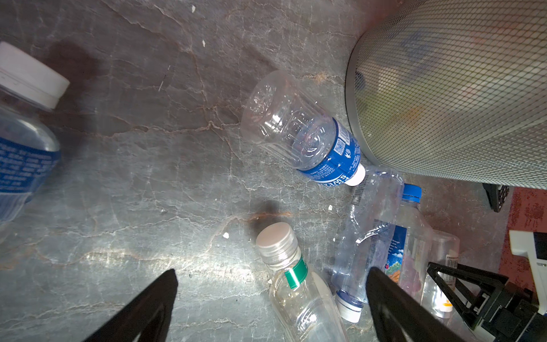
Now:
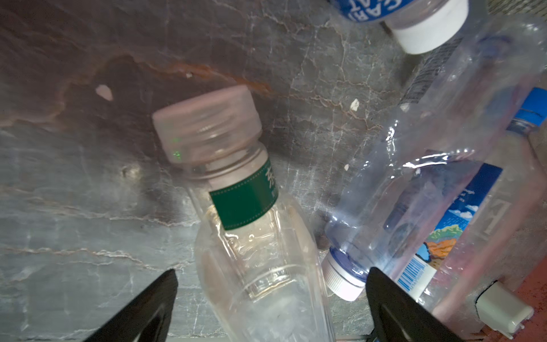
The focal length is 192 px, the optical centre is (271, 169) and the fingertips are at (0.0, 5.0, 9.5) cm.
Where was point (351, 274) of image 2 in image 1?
[352, 304]
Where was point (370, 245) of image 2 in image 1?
[359, 284]
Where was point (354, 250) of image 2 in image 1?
[348, 288]
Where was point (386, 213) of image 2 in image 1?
[363, 262]
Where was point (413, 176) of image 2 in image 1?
[368, 240]
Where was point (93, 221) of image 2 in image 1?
[216, 301]
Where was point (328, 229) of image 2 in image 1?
[332, 280]
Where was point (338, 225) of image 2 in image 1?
[338, 275]
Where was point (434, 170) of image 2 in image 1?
[376, 235]
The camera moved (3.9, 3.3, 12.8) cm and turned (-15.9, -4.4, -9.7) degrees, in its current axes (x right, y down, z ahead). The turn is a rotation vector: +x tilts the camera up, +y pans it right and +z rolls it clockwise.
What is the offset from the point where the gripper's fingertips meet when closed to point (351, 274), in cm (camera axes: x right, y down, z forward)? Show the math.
In image 1: (352, 304)
Lens distortion: small, but non-square pixels can throw off triangulation
Depth by eye ≈ 13.0 cm
Right of the camera ≈ 5.4 cm
Down from the camera ≈ 6.6 cm
From the fingertips = (right, down, depth) − fingertips = (5.4, 6.6, 13.0) − (0.0, 5.0, 9.5) = (5.4, 1.6, 3.5) cm
Between the fingers? no
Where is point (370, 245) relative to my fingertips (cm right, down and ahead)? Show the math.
In image 1: (359, 284)
Lens distortion: small, but non-square pixels can throw off triangulation
Depth by eye ≈ 12.5 cm
Right of the camera ≈ 6.5 cm
Down from the camera ≈ 4.6 cm
From the fingertips = (right, down, depth) − fingertips = (6.5, 4.6, 12.5) − (0.0, 5.0, 9.5) = (6.5, -0.4, 3.0) cm
Between the fingers? no
